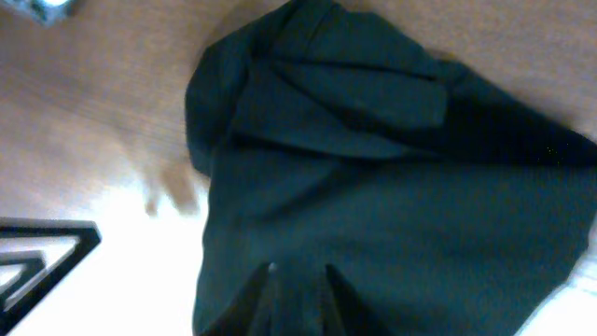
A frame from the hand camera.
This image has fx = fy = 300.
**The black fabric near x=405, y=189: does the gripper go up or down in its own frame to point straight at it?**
Down

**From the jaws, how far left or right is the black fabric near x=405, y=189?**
6.9 centimeters right

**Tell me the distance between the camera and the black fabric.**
Approximately 19.2 centimeters

